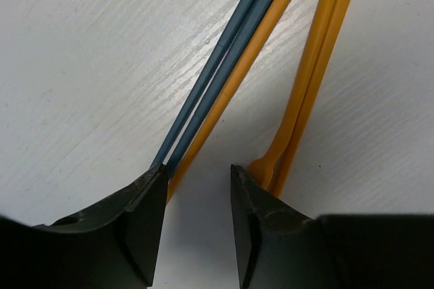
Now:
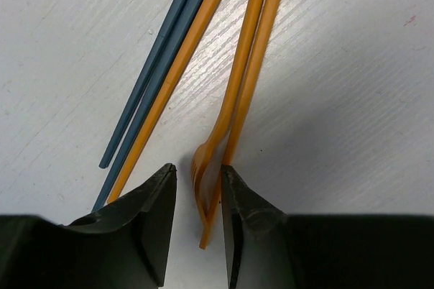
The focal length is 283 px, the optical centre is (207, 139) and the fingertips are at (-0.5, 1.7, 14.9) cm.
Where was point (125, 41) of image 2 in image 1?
[179, 50]
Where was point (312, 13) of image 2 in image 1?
[382, 25]
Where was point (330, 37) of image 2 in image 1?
[400, 50]
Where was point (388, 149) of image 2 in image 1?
out of view
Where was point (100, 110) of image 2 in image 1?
[147, 121]
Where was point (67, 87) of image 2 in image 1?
[113, 97]
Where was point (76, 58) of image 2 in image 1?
[124, 67]
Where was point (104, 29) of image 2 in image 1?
[156, 37]
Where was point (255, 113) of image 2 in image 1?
[315, 128]
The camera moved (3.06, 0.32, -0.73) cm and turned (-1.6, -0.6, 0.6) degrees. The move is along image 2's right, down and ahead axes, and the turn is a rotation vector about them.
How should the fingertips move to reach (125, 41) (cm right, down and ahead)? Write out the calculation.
Same point in image 1: (179, 50)
Lens distortion: small
Corrected for the turn = (179, 50) rotated by (1.6, 0.6, -0.6) degrees = (181, 42)
Parallax in x = 181 - 125 = 56 px
Pixels from centre = 181 - 207 = -26 px
Depth = (focal length × move right - pixels from centre × move ahead) / parallax = (283 × 3.06 - (-26) × (-0.73)) / 56 = (865.98 - 18.98) / 56 = 847 / 56 = 15.1 cm
Right of the camera = (x - centre x) × depth / focal length = (125 - 207) × 15.1 / 283 = -4.4 cm
Down from the camera = (y - centre y) × depth / focal length = (41 - 139) × 15.1 / 283 = -5.2 cm
Offset = (right, down, depth) - fingertips = (-4.4, -5.2, 15.1) - (-0.5, 1.7, 14.9) = (-3.9, -6.9, 0.2) cm
Between the fingers? no
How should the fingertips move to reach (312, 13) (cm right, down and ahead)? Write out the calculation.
Same point in image 1: (382, 25)
Lens distortion: small
Corrected for the turn = (382, 25) rotated by (1.6, 0.6, -0.6) degrees = (387, 13)
Parallax in x = 387 - 312 = 75 px
Pixels from centre = 387 - 207 = 180 px
Depth = (focal length × move right - pixels from centre × move ahead) / parallax = (283 × 3.06 - 180 × (-0.73)) / 75 = (865.98 - (-131.4)) / 75 = 997.38 / 75 = 13.3 cm
Right of the camera = (x - centre x) × depth / focal length = (312 - 207) × 13.3 / 283 = 4.9 cm
Down from the camera = (y - centre y) × depth / focal length = (13 - 139) × 13.3 / 283 = -5.9 cm
Offset = (right, down, depth) - fingertips = (4.9, -5.9, 13.3) - (-0.5, 1.7, 14.9) = (5.4, -7.6, -1.6) cm
Between the fingers? no
